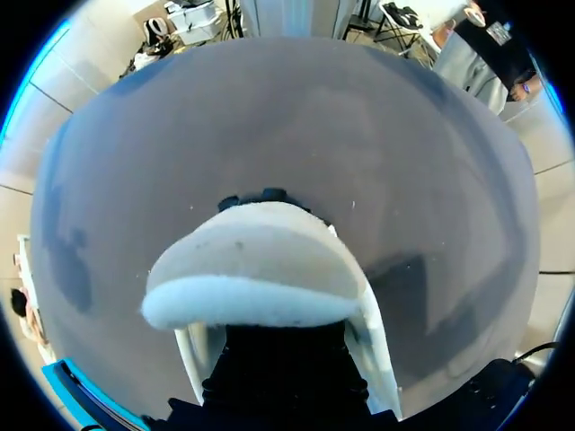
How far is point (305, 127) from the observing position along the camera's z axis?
152mm

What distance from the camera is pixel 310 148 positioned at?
0.491 ft

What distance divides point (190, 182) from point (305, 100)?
0.131 meters

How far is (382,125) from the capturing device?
0.153m

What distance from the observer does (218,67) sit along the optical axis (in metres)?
0.164

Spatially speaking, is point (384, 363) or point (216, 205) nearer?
point (384, 363)

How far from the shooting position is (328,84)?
15.9 cm

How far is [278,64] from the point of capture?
163 millimetres

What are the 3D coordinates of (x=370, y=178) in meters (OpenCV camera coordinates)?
(0.071, -0.035, 0.147)

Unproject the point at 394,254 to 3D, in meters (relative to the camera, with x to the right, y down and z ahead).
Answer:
(0.091, 0.029, 0.139)

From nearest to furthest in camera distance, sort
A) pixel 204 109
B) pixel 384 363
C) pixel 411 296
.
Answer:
pixel 384 363 < pixel 411 296 < pixel 204 109

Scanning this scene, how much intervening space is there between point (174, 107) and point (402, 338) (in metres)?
0.338

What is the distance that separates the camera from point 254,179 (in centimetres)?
14.7

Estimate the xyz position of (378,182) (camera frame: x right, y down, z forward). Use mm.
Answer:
(79, -32, 146)

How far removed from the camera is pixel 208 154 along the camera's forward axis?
150 millimetres

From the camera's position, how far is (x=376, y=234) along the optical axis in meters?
0.141

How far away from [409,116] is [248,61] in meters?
0.196

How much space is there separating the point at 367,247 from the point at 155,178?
19.9 cm

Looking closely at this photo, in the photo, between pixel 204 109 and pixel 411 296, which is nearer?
pixel 411 296

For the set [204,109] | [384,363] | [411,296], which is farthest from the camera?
[204,109]

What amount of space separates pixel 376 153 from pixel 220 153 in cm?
13.8

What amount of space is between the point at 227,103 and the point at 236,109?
1.5cm
